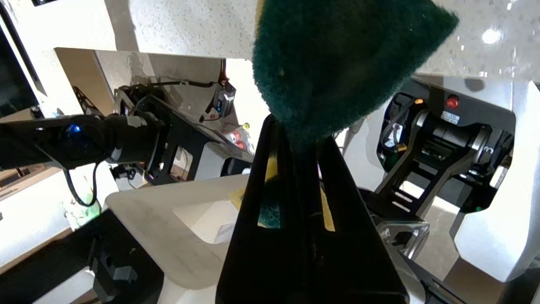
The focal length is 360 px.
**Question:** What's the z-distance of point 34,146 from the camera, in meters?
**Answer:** The camera is 0.477 m from point 34,146.

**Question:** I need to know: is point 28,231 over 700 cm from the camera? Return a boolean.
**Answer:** false

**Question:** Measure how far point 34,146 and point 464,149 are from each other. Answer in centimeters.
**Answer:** 93.8 cm or so.

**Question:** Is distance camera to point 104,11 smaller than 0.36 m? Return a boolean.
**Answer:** false

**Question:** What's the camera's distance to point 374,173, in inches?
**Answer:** Close to 44.6 in.

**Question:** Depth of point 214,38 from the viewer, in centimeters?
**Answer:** 38.4 cm.

